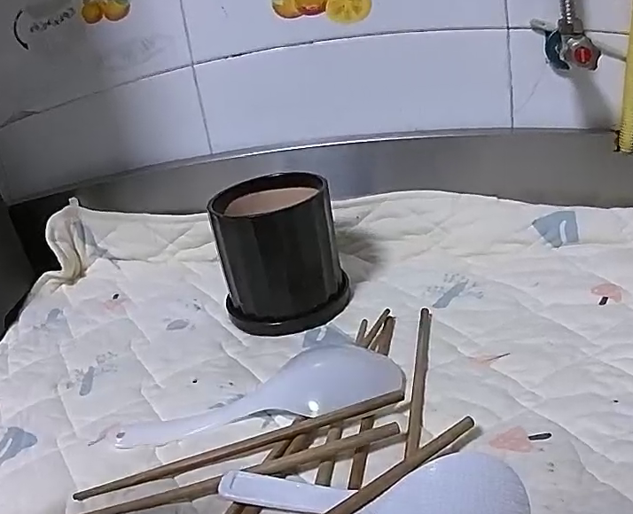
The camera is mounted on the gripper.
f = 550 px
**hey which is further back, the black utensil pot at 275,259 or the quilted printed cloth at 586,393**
The farther one is the black utensil pot.

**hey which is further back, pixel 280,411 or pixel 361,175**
The farther one is pixel 361,175.

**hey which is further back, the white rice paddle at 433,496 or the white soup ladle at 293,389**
The farther one is the white soup ladle.

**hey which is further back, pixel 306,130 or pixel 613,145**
The farther one is pixel 306,130.

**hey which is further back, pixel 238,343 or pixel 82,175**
The farther one is pixel 82,175.

